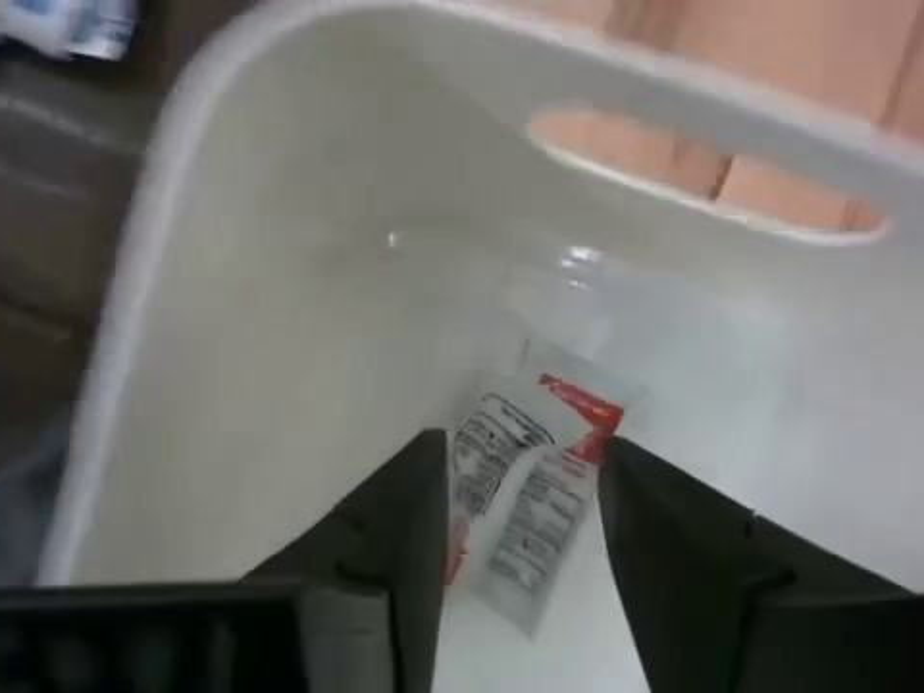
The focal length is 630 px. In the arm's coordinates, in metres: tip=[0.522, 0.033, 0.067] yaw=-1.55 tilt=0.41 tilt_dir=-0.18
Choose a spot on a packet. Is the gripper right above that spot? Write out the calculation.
Packet: at (528, 491)
Where the gripper would land: (508, 444)
Gap right in the picture: about 0.005 m
Gap up in the picture: about -0.011 m
Picture right, in the arm's axes = (cos(yaw), sin(yaw)) = (cos(-1.55), sin(-1.55)) = (0.021, -1.000)
Picture up, in the arm's axes = (-sin(yaw), cos(yaw)) = (1.000, 0.021)
Move = gap right * picture right + gap up * picture up = 0.005 * (0.021, -1.000) + (-0.011) * (1.000, 0.021) = (-0.011, -0.005) m
Target = tip + move = (0.522, 0.033) + (-0.011, -0.005) = (0.511, 0.028) m
Length of the move = sqrt((-0.011)^2 + (-0.005)^2) = 0.012 m
Lined up (within 0.02 m)? 0.012 < 0.02, so yes
